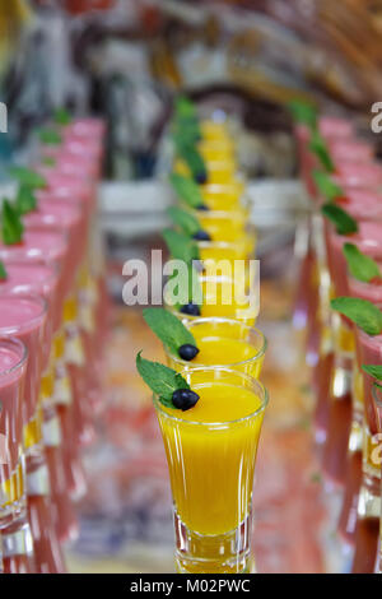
the spot at pixel [133, 148] depth from viewpoint = 163cm
camera range to the glass base at [214, 549] = 57cm
the spot at pixel [212, 249] depth value = 80cm
greater camera distance (the pink dessert in glass at [349, 151], the garnish on glass at [167, 384]) = the pink dessert in glass
viewer distance to the glass rim at [218, 422] = 53cm
the glass of yellow mousse at [213, 469] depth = 55cm
